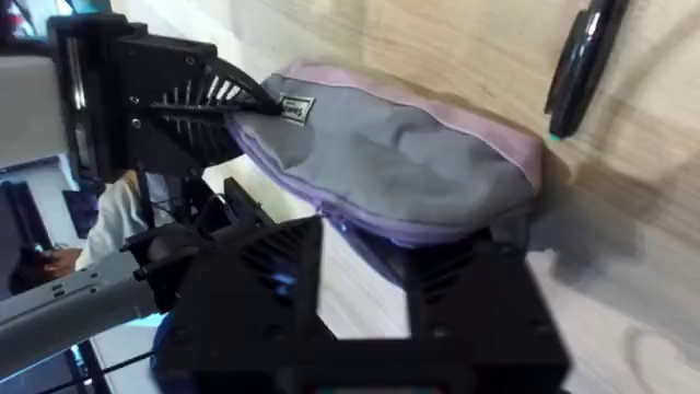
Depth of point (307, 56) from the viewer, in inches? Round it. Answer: That's 13 in.
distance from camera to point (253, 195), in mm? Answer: Close to 512 mm.
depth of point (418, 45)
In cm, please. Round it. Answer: About 25 cm.
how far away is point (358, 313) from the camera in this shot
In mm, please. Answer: About 408 mm from the camera.
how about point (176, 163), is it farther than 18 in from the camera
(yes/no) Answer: No.
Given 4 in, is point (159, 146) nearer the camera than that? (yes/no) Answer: No.
